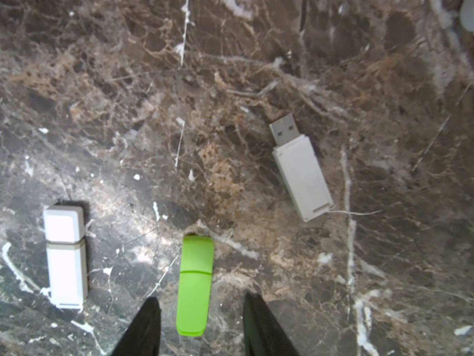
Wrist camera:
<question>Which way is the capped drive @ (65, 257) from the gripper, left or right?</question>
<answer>It's left for the capped drive @ (65, 257).</answer>
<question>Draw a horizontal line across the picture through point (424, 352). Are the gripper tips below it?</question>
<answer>No.</answer>
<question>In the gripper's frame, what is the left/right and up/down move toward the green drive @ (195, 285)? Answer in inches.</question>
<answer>Go 0.2 in to the left and 0.9 in down.</answer>
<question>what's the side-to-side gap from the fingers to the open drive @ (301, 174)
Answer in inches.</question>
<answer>Approximately 2.0 in to the right.</answer>
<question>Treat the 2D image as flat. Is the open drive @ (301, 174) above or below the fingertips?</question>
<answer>In the 2D image, the open drive @ (301, 174) is above the fingertips.</answer>
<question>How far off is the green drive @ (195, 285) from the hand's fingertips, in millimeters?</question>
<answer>The green drive @ (195, 285) is 37 mm away.</answer>
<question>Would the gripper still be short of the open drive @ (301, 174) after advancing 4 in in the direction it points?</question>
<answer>No.</answer>
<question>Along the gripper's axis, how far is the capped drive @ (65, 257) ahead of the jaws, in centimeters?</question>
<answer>That'd be 3.1 cm.</answer>
